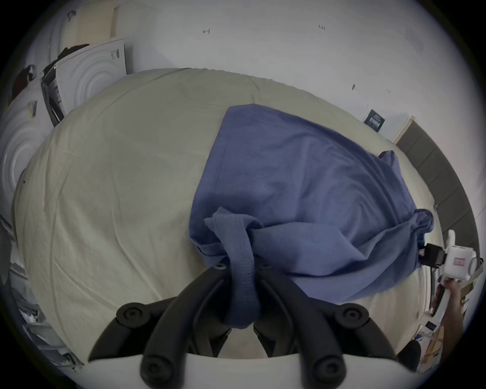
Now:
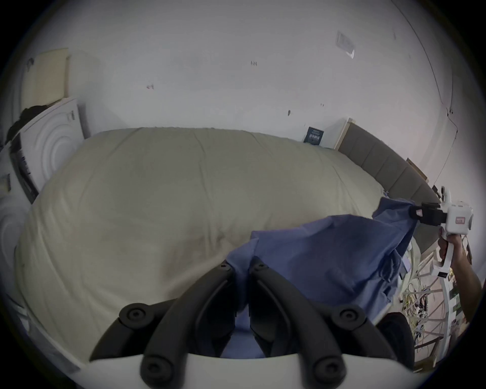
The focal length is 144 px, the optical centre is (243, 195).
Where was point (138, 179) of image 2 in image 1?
[173, 95]
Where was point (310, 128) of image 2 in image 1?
[372, 111]
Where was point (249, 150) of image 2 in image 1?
[309, 103]
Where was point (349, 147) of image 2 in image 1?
[407, 145]
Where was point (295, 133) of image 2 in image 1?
[356, 111]
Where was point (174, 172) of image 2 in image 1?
[219, 94]
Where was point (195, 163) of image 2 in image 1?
[246, 93]
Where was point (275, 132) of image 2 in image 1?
[336, 102]
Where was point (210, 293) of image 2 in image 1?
on the gripper
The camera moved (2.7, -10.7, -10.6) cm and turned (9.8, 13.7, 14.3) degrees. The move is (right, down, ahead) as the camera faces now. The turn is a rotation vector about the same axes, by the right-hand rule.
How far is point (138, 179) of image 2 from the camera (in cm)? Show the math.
Same point in image 1: (173, 95)
Lens distortion: too large to triangulate
Depth ≈ 38.4 cm
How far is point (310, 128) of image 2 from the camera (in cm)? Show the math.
Same point in image 1: (372, 111)
Lens distortion: too large to triangulate
Depth ≈ 103.6 cm
